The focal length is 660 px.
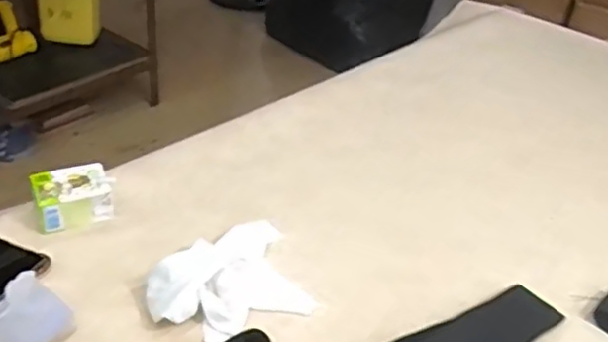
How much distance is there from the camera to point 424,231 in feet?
2.329

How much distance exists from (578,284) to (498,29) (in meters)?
0.673

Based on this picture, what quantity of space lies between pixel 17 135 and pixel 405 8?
1.601 metres

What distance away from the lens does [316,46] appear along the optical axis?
2663 millimetres

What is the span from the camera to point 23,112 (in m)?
1.978

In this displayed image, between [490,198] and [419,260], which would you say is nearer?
[419,260]

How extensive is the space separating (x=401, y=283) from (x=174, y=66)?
1768 millimetres

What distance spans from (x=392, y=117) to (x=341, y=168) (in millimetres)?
141

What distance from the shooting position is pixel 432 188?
2.514 ft

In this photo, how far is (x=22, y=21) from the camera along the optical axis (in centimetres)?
214.4

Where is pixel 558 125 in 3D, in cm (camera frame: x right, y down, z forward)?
(34.2, -6.1, 89.6)

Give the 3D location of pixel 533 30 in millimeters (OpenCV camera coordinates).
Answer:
(410, -252, 1194)

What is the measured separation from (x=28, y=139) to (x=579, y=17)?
2.002 meters

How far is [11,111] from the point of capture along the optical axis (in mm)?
1950

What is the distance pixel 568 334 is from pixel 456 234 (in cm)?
15.3

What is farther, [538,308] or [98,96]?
[98,96]

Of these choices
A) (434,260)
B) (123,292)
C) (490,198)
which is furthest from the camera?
(490,198)

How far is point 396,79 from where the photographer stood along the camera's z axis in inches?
38.63

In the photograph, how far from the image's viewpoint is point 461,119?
2.916 feet

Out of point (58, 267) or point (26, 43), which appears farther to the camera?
point (26, 43)

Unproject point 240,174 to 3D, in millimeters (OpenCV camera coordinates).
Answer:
(-74, 5, 757)

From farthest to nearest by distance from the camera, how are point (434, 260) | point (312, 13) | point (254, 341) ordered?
point (312, 13)
point (434, 260)
point (254, 341)

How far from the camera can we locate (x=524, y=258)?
67.7 centimetres
